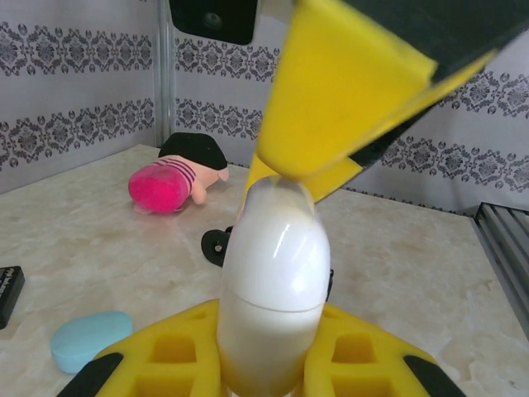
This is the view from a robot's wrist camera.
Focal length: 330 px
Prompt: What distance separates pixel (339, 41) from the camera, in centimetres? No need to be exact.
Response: 6

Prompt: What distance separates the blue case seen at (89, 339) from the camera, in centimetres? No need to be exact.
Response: 25

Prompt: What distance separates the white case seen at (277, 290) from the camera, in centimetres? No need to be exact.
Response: 6

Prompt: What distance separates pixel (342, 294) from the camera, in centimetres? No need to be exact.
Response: 36

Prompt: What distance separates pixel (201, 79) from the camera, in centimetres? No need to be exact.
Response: 75

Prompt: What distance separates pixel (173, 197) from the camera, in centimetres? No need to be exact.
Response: 46

